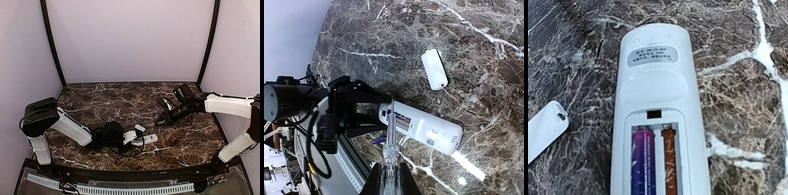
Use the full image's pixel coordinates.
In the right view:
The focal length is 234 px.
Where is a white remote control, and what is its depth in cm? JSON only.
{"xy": [652, 83], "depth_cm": 11.5}
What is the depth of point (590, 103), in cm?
14.7
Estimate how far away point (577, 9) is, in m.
0.20
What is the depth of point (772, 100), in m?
0.12
